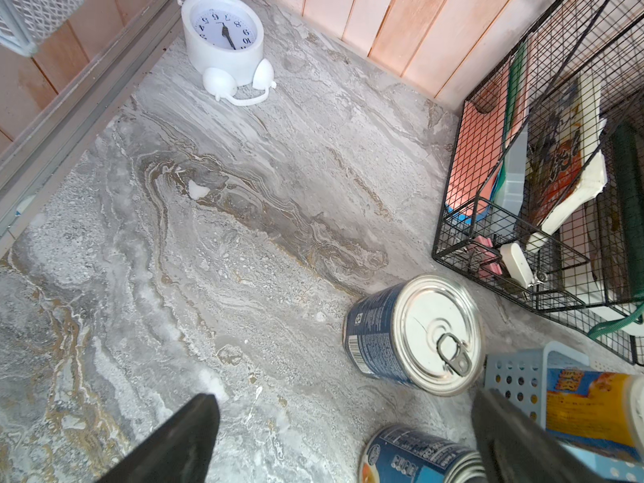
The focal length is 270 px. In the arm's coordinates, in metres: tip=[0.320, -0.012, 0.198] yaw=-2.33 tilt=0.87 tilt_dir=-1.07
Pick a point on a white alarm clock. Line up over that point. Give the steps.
White alarm clock: at (222, 25)
Spot straight below the gripper: (279, 369)
Gap right in the image ≈ -0.097 m
Gap up in the image ≈ 0.348 m
Image right, in the arm's axes = (cos(yaw), sin(yaw)) = (cos(-2.33), sin(-2.33)) = (-0.688, -0.725)
Image up, in the arm's axes = (-sin(yaw), cos(yaw)) = (0.725, -0.688)
Move = gap right × image right + gap up × image up = -0.097 × (-0.688, -0.725) + 0.348 × (0.725, -0.688) = (0.319, -0.169) m
New position = tip + move = (0.320, -0.012) + (0.319, -0.169) = (0.639, -0.181) m
Length of the move = √(0.319² + (-0.169)²) = 0.361 m
Lined up before moving (within 0.02 m)? 0.361 ≥ 0.02, so no
